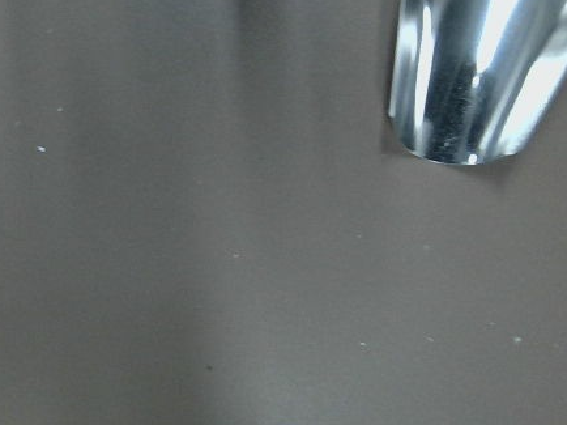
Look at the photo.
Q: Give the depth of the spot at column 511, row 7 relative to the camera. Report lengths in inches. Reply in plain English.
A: The z-distance from the camera to the spot at column 511, row 7 is 12.1 inches.
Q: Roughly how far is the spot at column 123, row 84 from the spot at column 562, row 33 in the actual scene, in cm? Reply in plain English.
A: A string stretched from the spot at column 123, row 84 to the spot at column 562, row 33 would measure 22.5 centimeters.
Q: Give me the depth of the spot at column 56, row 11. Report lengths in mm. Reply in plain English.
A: In camera coordinates, the spot at column 56, row 11 has a depth of 319 millimeters.
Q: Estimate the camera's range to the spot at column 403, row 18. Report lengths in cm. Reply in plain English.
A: The camera is separated from the spot at column 403, row 18 by 31.3 centimeters.
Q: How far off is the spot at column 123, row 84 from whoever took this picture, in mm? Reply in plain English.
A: The estimated depth of the spot at column 123, row 84 from the camera is 321 millimeters.
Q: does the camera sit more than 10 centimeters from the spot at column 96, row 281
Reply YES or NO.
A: YES
